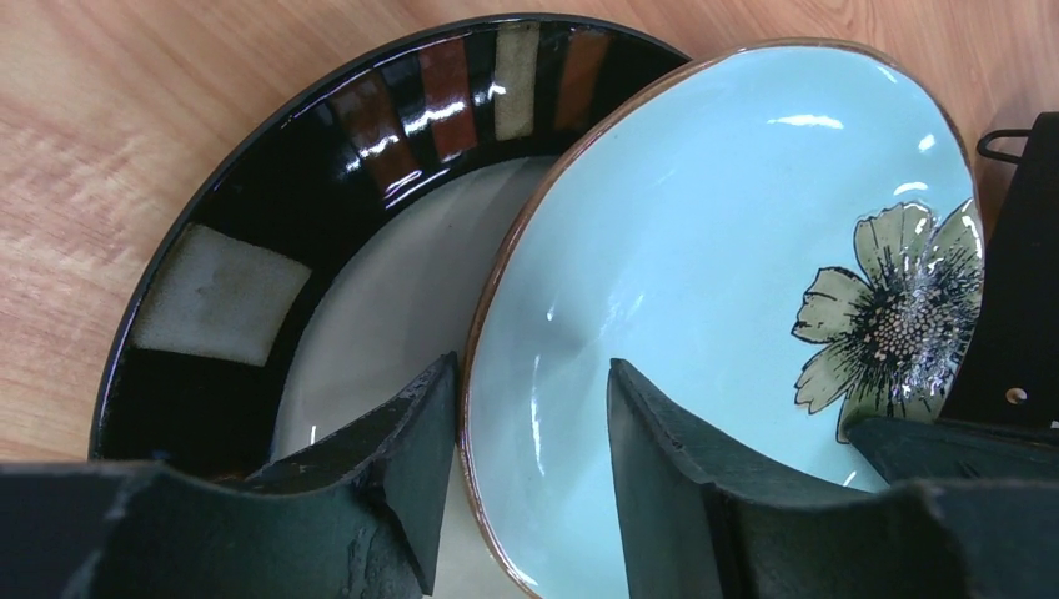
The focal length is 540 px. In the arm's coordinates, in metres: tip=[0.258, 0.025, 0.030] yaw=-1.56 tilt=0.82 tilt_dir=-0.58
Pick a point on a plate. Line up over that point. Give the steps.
Plate: at (741, 250)
Where the gripper would land: (534, 367)
Gap right in the image ~ 0.066 m
Gap up in the image ~ 0.030 m
Image right, in the arm's axes = (cos(yaw), sin(yaw)) = (cos(-1.56), sin(-1.56)) = (0.011, -1.000)
Image up, in the arm's axes = (-sin(yaw), cos(yaw)) = (1.000, 0.011)
Move = gap right * image right + gap up * image up = 0.066 * (0.011, -1.000) + 0.030 * (1.000, 0.011) = (0.031, -0.066) m
Goal = tip + move = (0.258, 0.025) + (0.031, -0.066) = (0.289, -0.041) m
Length of the move = sqrt(0.031**2 + (-0.066)**2) = 0.073 m
Lined up before moving (within 0.02 m)? 0.073 >= 0.02, so no
